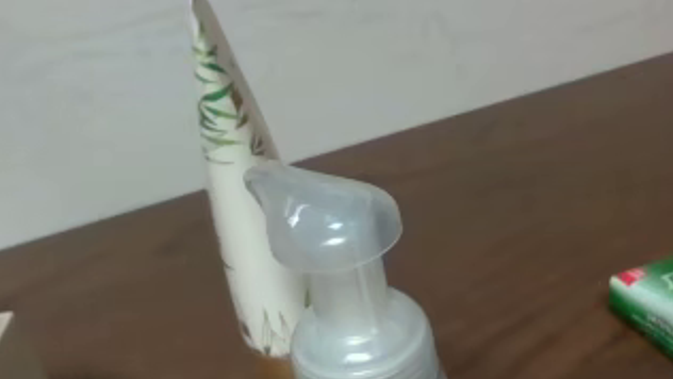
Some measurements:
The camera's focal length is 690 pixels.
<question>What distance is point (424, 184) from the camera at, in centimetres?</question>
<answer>About 55.4cm</answer>
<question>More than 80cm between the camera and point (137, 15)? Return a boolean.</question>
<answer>False</answer>
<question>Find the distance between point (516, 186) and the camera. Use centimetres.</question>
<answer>About 52.1cm</answer>
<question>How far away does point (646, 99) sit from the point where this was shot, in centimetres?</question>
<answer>About 62.0cm</answer>
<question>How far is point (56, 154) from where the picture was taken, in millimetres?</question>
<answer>About 585mm</answer>
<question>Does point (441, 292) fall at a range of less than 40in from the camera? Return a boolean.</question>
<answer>True</answer>
